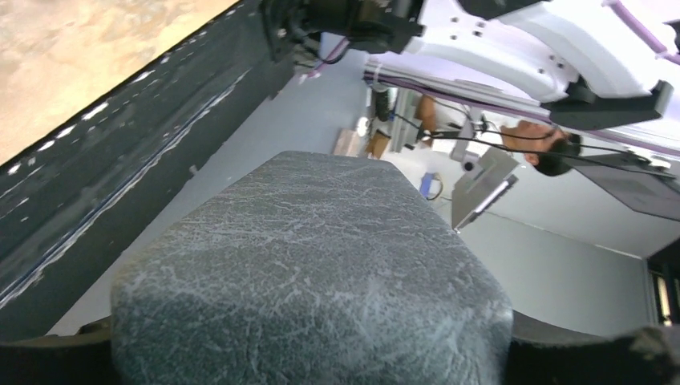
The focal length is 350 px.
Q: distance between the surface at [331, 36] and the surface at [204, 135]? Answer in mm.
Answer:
247mm.
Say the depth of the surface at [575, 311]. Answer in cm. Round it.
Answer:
256cm.
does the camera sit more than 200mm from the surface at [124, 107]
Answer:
Yes.
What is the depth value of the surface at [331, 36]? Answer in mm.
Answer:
478mm.
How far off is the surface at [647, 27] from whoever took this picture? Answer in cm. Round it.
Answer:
30cm.
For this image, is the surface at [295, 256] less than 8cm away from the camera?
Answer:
Yes.
